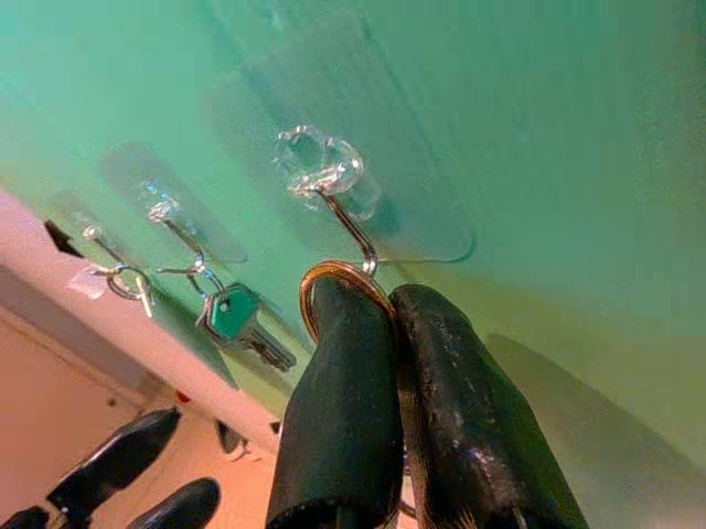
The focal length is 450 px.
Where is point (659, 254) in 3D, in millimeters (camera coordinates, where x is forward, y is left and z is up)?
(69, -49, 0)

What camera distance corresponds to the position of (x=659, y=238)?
0.067 metres

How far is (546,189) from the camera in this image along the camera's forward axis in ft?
0.233

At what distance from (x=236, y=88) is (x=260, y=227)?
50 millimetres

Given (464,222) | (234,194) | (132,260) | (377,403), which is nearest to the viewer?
(377,403)

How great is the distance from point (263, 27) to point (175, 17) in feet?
0.071

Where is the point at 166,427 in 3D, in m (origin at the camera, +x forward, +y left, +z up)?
(0.254, 0.105, -0.098)

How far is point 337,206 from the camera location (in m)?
0.102

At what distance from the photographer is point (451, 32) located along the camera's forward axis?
0.197ft

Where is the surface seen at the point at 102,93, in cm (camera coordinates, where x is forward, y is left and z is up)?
(12.2, 6.8, 4.5)

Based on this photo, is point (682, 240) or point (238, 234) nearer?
point (682, 240)

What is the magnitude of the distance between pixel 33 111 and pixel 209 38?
0.114 metres

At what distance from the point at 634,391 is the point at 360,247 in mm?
71

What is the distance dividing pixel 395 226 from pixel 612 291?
0.144ft

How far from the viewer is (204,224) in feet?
0.508

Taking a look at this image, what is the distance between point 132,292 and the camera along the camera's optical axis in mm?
270

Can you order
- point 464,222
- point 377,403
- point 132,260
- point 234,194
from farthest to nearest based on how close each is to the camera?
point 132,260
point 234,194
point 464,222
point 377,403

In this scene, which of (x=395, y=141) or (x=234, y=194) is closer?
(x=395, y=141)

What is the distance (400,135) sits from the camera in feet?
0.257

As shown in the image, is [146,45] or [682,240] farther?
[146,45]

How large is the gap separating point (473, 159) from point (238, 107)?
0.052m

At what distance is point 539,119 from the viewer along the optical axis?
6.3 cm

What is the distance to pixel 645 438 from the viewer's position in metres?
0.112
